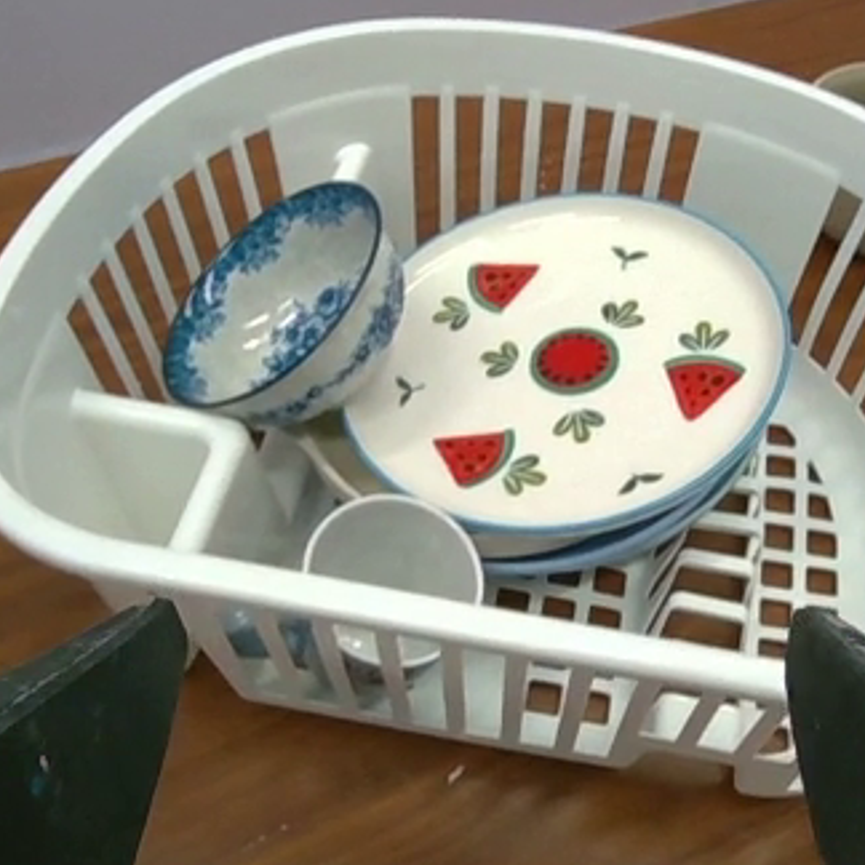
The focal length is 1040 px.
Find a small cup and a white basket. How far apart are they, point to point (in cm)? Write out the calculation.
Small cup: pixel (399, 543), depth ≈ 40.6 cm
White basket: pixel (78, 471), depth ≈ 40.3 cm
Difference in the image plane ≈ 12.8 cm
Depth difference = 40.6 - 40.3 = 0.3 cm
Total distance = √(difference in the image plane² + depth difference²) = √(12.8² + 0.3²) = 12.8 cm
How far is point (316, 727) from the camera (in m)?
0.450
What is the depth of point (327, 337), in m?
0.394
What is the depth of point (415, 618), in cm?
30.4
